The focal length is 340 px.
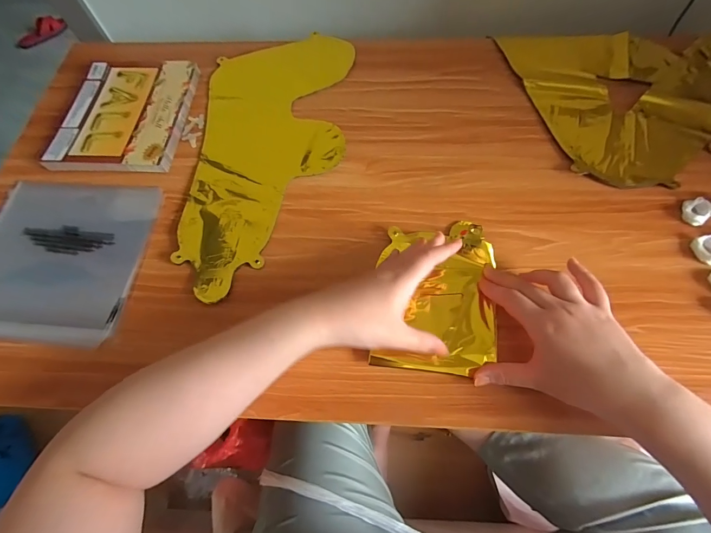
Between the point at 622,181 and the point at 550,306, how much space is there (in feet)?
0.742

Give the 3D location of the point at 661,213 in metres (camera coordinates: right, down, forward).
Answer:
(0.356, -0.062, 0.397)

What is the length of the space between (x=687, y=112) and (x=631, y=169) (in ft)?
0.433

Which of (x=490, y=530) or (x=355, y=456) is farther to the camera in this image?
(x=490, y=530)

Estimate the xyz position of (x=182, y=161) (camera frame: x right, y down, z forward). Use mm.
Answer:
(-232, -142, 459)

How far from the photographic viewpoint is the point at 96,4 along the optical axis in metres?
0.632

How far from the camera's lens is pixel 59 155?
1.453 feet

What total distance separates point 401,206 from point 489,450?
40.7 centimetres

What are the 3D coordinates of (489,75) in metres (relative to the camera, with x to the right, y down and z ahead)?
(0.191, -0.274, 0.488)

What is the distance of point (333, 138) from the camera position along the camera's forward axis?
0.460 meters

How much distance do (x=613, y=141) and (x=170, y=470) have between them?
60.7 cm

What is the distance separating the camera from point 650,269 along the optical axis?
14.70 inches

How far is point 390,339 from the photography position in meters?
0.308

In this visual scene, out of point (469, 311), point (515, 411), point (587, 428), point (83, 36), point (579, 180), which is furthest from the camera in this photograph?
point (83, 36)

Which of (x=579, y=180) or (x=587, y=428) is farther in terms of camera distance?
(x=579, y=180)

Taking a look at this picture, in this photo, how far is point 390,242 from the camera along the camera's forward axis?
392 mm

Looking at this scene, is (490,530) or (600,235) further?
(490,530)

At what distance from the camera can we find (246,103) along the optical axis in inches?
18.88

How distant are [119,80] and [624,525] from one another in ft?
2.960

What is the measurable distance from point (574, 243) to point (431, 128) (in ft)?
0.758

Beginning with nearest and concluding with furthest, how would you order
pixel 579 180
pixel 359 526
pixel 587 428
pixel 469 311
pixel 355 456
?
pixel 587 428, pixel 469 311, pixel 579 180, pixel 359 526, pixel 355 456

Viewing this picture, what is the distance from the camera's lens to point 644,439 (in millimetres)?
255

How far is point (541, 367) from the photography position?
0.971ft
